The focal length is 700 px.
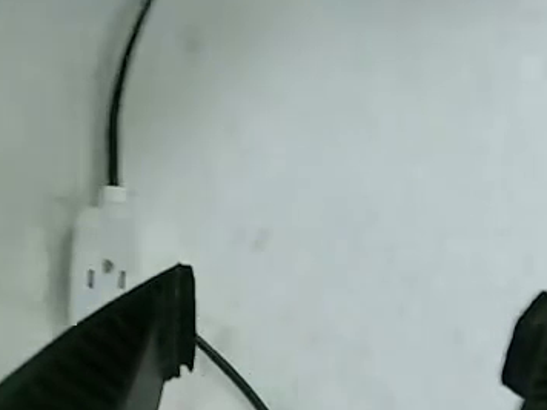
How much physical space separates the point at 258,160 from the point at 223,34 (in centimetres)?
5.8

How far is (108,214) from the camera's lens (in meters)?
0.275

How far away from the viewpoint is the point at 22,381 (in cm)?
9.9

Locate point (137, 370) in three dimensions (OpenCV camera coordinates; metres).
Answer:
(-0.021, 0.026, 0.106)

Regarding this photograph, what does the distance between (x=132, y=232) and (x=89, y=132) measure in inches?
2.05

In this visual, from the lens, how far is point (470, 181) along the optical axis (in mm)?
290

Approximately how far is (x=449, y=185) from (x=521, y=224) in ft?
0.104

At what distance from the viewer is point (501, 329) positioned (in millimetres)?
281

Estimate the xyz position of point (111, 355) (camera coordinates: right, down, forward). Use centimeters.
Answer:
(-2.5, 2.4, 10.8)

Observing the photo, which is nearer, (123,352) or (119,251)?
(123,352)

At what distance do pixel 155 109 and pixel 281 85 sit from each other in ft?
0.180

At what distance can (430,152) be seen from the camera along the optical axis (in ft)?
0.958

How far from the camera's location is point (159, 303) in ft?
0.406

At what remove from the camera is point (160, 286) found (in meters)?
0.129

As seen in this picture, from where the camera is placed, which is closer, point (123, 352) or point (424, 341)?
point (123, 352)

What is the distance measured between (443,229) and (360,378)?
68 millimetres

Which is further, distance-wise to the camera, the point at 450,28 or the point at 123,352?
the point at 450,28

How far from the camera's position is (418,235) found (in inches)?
11.30

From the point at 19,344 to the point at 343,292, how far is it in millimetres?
137

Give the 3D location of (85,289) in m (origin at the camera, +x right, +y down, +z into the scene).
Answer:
(-0.075, 0.034, 0.273)

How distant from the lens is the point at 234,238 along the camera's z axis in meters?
0.288
